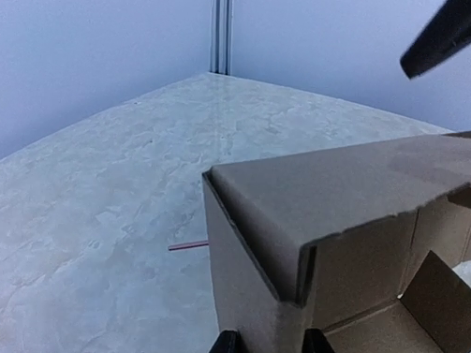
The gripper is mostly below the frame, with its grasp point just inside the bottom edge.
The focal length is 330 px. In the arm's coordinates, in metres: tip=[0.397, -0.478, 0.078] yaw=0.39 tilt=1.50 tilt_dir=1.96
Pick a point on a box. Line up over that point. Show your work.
Box: pixel (324, 234)
Going straight down, the gripper lands at: (270, 342)
Gap right in the picture ≈ 0.008 m
Gap up in the picture ≈ -0.008 m (measured parallel to the ground, though from here the point appears above the landing spot)
Picture right, in the arm's axes = (cos(yaw), sin(yaw)) = (cos(0.39), sin(0.39)) = (0.925, 0.380)
Picture up, in the arm's axes = (-sin(yaw), cos(yaw)) = (-0.380, 0.925)
Move = gap right × picture right + gap up × picture up = 0.008 × (0.925, 0.380) + (-0.008) × (-0.380, 0.925) = (0.010, -0.004) m
Goal = tip + move = (0.397, -0.478) + (0.010, -0.004) = (0.407, -0.482) m
Length of the move = √(0.010² + (-0.004)²) = 0.011 m
Lined up before moving (within 0.02 m)? 0.011 < 0.02, so yes
